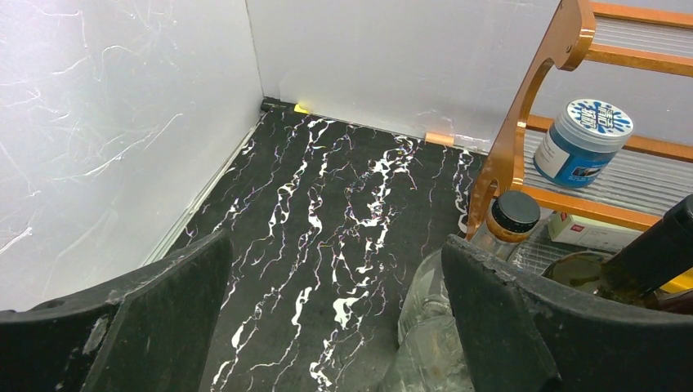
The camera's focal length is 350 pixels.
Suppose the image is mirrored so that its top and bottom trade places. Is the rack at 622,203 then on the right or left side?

Right

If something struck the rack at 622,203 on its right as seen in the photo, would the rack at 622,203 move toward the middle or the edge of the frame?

The middle

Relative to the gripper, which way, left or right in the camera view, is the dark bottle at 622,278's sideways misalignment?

Right

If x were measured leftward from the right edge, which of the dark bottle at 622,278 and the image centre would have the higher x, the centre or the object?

The centre

